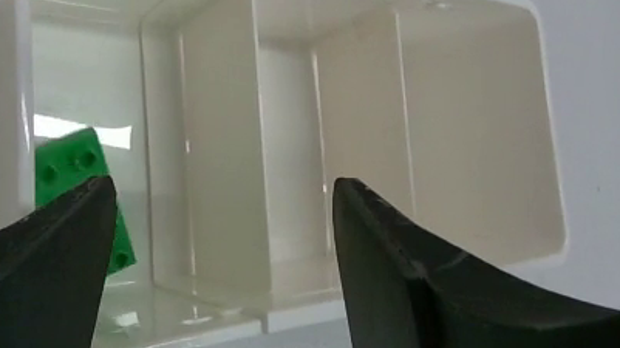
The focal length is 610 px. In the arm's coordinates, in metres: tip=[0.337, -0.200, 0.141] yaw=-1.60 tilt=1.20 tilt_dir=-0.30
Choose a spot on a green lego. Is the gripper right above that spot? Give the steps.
Green lego: at (71, 158)
Going straight down, the gripper lands at: (64, 221)
Error right in the image: about -0.003 m
Error up in the image: about 0.025 m
Image right, in the arm's axes = (cos(yaw), sin(yaw)) = (cos(-1.60), sin(-1.60)) = (-0.029, -1.000)
Image up, in the arm's axes = (-sin(yaw), cos(yaw)) = (1.000, -0.029)
Move = error right * image right + error up * image up = -0.003 * (-0.029, -1.000) + 0.025 * (1.000, -0.029) = (0.025, 0.002) m
Target = tip + move = (0.337, -0.200) + (0.025, 0.002) = (0.362, -0.198) m
Distance to move = sqrt(0.025^2 + 0.002^2) = 0.025 m
Lined up (within 0.02 m)? 0.025 >= 0.02, so no
